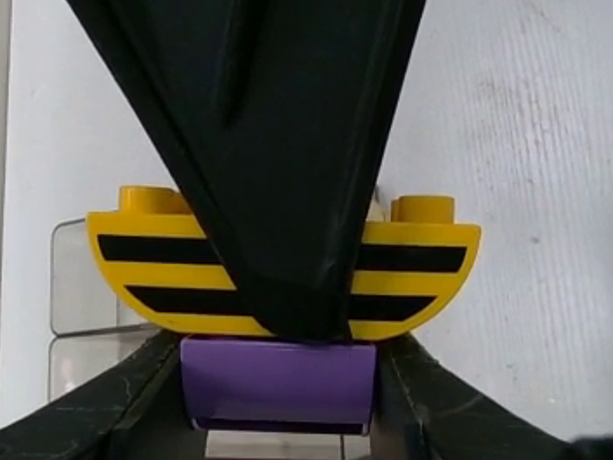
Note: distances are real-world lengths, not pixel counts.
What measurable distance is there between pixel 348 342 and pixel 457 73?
318 mm

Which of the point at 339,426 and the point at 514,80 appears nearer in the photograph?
the point at 339,426

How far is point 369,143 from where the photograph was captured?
0.099 metres

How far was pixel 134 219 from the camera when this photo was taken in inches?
4.30

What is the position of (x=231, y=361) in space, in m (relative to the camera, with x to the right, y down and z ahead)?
(-0.012, 0.022, 0.112)

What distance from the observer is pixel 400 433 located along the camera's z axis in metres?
0.082

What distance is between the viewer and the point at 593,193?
350 millimetres

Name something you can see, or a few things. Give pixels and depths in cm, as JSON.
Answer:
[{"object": "purple lego", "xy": [276, 382], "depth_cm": 11.3}]

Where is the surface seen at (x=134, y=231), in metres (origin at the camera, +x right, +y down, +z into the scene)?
(-0.028, 0.000, 0.110)

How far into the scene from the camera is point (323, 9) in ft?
0.319

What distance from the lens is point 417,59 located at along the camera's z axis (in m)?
0.416

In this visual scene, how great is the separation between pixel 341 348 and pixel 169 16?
58 millimetres

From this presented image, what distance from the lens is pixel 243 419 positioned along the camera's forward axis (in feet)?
0.382

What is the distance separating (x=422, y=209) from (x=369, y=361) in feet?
0.088

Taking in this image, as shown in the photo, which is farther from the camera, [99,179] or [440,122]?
[99,179]

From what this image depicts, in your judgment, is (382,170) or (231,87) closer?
(231,87)

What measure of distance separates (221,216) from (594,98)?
31.1 centimetres

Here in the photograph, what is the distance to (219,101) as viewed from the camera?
0.327 ft
